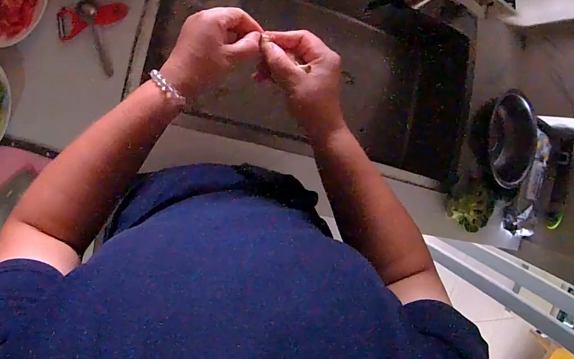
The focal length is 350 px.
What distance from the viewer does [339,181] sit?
14.44 inches

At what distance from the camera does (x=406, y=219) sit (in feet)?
1.23

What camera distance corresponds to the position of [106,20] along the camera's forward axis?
492mm

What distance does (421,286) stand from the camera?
1.095 ft

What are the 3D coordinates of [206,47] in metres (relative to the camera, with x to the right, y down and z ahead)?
(-0.069, -0.119, 0.298)

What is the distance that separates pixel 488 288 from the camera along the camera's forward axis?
1.09 metres

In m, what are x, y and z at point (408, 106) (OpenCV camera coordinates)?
(0.323, -0.182, 0.870)

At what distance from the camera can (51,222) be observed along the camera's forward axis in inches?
10.31

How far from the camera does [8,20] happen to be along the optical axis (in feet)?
1.39

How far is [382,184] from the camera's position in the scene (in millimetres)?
373

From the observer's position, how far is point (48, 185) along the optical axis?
0.857 ft

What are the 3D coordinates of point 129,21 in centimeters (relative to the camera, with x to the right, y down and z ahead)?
(-25.3, -26.8, 50.7)
